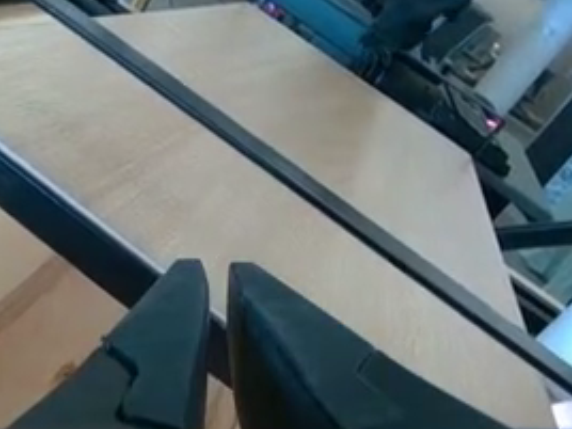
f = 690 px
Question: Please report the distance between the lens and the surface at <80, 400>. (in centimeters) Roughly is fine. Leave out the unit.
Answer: 6

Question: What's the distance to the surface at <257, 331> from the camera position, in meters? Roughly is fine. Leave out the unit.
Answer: 0.08

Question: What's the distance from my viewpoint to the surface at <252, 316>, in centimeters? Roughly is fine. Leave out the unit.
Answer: 9

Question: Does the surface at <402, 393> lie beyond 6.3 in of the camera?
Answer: no

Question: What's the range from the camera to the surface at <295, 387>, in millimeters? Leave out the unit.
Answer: 73

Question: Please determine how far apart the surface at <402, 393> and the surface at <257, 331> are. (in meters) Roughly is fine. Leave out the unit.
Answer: 0.02

